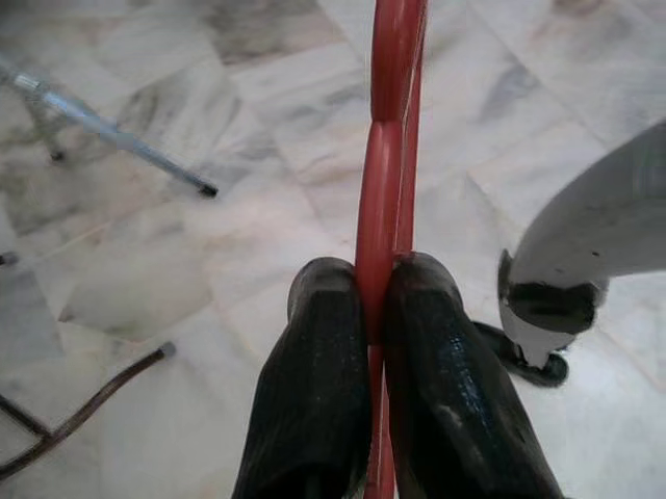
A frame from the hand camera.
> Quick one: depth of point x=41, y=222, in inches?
38.3
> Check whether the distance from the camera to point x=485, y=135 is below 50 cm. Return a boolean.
False
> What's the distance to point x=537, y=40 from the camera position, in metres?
0.993
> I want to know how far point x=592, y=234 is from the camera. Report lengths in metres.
0.284
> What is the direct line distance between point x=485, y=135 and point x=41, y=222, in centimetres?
103.3
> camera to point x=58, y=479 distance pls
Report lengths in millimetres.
792
